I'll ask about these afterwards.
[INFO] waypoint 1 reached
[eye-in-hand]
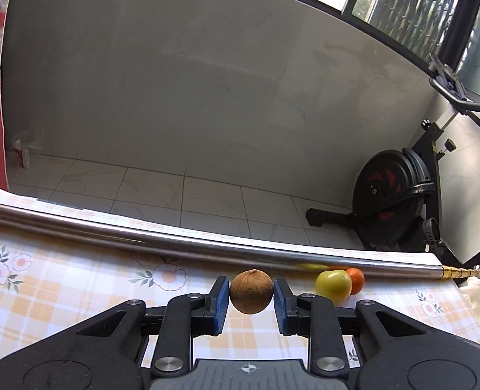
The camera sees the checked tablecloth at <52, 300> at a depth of 0.21 meters.
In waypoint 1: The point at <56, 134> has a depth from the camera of 1.13 meters.
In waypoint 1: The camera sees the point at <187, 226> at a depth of 1.10 meters.
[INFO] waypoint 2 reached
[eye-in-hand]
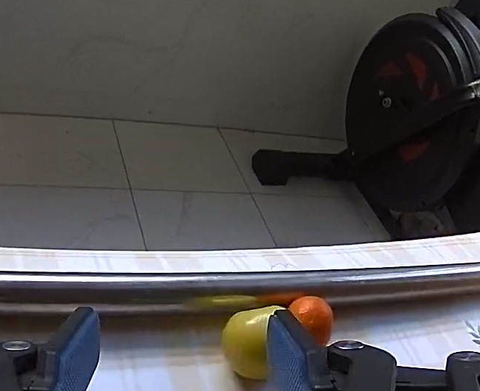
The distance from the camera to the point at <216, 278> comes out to 0.35 meters.
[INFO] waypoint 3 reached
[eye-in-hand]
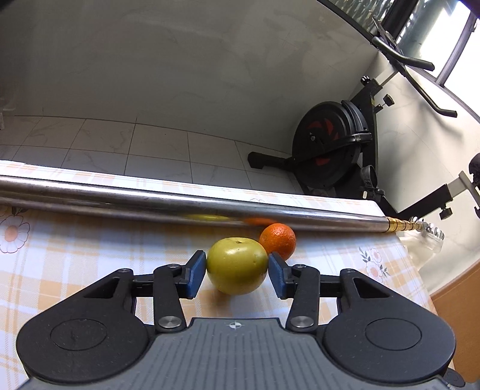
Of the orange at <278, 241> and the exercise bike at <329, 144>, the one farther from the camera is the exercise bike.
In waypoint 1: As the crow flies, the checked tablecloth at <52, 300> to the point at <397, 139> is 1.64 meters.
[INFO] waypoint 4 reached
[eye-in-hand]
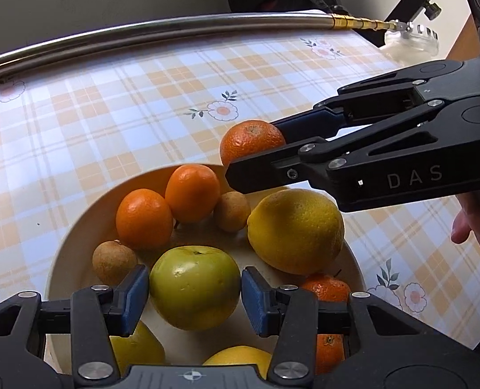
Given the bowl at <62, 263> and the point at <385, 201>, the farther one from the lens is the bowl at <62, 263>.
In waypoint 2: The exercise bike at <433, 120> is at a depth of 1.12 meters.
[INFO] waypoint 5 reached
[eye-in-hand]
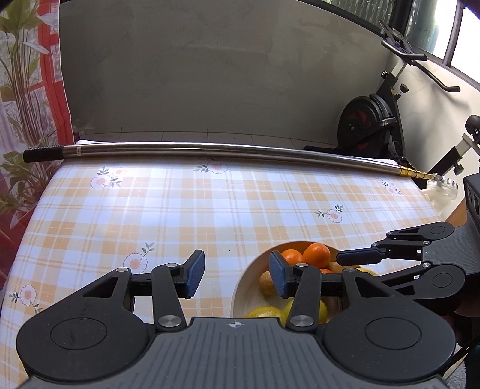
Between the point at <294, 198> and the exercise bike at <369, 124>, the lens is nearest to the point at <294, 198>.
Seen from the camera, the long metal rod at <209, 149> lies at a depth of 0.41 meters.
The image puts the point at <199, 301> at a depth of 0.23 meters.
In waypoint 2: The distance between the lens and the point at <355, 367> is 0.10 meters.
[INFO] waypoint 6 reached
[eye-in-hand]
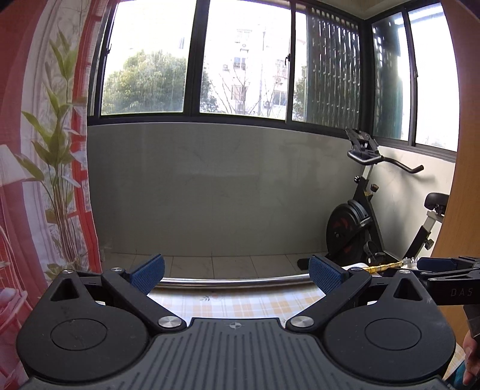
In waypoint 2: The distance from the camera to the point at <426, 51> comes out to 1.16 meters.
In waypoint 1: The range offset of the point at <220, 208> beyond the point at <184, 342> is 1.19 meters.
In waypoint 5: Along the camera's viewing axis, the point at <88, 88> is 1.04 meters out.
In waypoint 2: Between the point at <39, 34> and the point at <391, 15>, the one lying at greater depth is the point at <391, 15>.
